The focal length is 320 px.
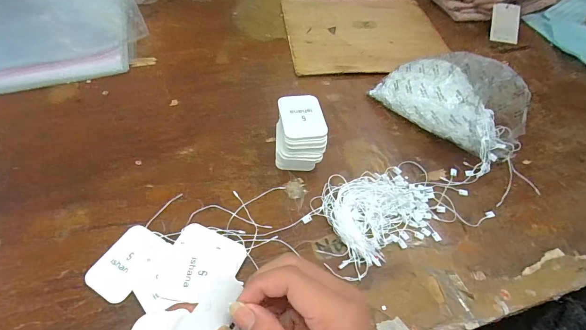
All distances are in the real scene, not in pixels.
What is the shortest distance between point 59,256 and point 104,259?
46 millimetres

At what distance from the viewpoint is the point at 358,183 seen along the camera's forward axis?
1.229 ft

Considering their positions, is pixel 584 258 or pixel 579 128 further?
pixel 579 128

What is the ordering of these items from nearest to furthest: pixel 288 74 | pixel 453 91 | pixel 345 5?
pixel 453 91
pixel 288 74
pixel 345 5

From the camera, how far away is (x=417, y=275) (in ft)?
1.085

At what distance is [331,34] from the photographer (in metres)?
0.584

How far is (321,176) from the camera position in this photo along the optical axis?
15.76 inches

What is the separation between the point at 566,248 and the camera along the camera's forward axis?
1.177 ft

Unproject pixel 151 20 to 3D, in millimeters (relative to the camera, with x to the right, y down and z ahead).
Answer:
(-257, -264, 585)

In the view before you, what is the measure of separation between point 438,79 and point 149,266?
0.397 m

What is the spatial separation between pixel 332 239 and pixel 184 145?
22.2 cm

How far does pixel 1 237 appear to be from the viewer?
12.94 inches

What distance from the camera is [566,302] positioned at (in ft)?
2.261

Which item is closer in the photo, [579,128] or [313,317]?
[313,317]

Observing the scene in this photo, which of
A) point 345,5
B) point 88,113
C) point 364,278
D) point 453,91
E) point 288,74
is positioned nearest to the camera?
point 364,278

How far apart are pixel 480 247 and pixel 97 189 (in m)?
0.437

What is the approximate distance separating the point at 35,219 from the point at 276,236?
0.850 feet

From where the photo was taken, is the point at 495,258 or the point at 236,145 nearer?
the point at 495,258

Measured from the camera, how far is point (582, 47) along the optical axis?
0.600 meters

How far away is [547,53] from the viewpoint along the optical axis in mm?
590

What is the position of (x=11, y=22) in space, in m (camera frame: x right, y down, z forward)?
(-0.564, -0.286, 0.644)

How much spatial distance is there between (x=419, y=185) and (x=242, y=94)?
0.282m

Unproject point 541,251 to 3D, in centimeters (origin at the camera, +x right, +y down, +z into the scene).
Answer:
(27.4, 9.5, 35.4)
